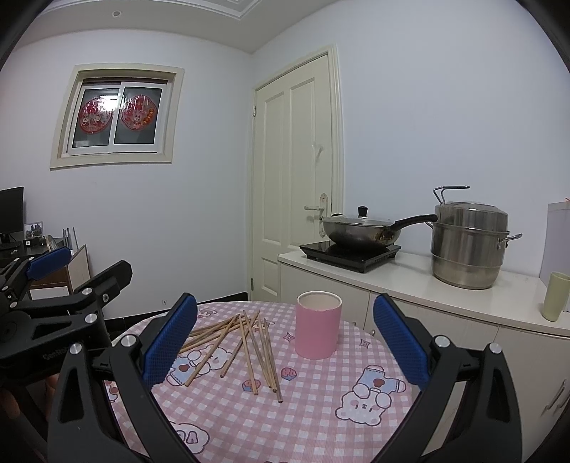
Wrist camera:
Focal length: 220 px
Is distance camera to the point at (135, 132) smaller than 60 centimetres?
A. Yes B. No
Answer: B
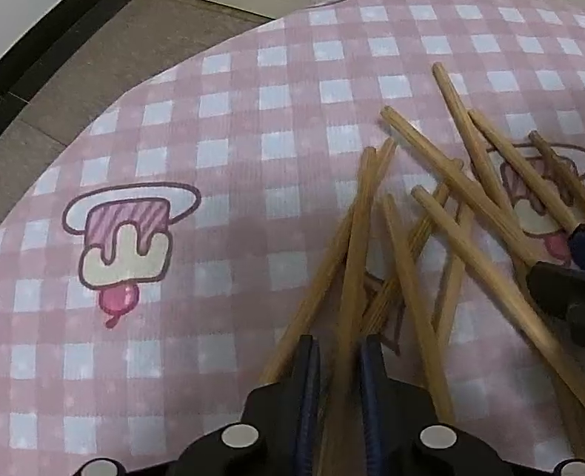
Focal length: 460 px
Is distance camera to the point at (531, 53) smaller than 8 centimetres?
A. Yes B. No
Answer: B
